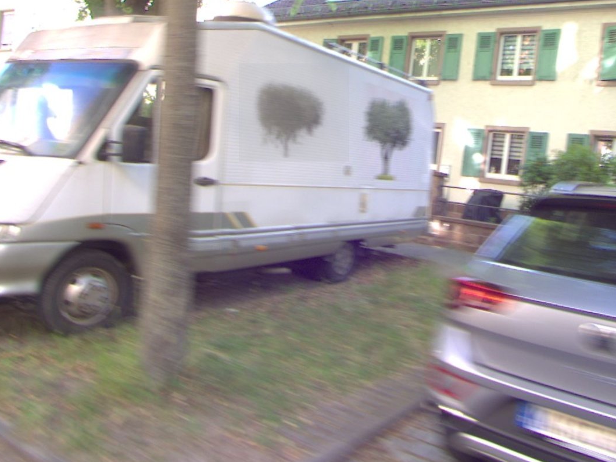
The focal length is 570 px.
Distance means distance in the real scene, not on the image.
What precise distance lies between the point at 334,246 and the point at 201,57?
13.3 ft

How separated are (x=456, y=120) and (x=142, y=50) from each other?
1324cm

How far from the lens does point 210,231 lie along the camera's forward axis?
537cm

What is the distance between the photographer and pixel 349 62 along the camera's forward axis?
6910mm

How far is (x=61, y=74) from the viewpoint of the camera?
4918 millimetres

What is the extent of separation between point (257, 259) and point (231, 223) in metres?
0.58

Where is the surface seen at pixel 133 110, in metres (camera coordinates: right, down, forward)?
(-1.36, -0.92, 4.73)

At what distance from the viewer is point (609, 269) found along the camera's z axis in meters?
2.41

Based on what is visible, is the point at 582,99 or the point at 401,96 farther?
the point at 582,99

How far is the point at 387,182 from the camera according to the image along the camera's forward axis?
8047 millimetres

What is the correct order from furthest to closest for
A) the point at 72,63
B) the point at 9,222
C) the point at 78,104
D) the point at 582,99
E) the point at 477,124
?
the point at 477,124
the point at 582,99
the point at 78,104
the point at 72,63
the point at 9,222

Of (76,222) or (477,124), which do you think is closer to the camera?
(76,222)

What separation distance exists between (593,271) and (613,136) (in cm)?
1361

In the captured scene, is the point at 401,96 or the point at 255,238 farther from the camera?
the point at 401,96

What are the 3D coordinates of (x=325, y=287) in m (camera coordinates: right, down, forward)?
(0.23, 0.67, 7.11)

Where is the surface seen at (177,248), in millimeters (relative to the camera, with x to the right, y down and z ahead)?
(-723, 92, 3358)

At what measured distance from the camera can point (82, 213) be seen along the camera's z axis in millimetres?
4547

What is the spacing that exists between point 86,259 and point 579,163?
386 inches

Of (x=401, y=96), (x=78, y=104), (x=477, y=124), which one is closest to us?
(x=78, y=104)

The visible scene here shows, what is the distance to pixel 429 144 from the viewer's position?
29.5 feet

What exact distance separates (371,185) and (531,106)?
961 centimetres

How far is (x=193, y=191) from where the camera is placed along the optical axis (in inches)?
133

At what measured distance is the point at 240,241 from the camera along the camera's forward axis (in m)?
5.72
